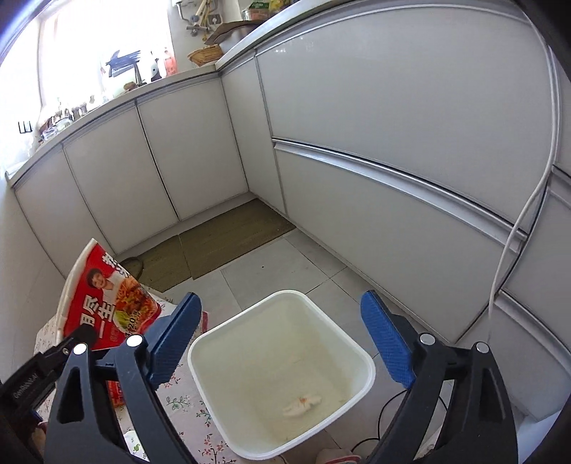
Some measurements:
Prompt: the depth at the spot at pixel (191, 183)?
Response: 0.990 meters

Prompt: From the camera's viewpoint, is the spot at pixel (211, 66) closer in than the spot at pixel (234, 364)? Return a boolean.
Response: False

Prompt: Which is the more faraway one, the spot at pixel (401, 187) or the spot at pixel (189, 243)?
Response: The spot at pixel (189, 243)

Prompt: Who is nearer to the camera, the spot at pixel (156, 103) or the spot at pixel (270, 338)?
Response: The spot at pixel (270, 338)

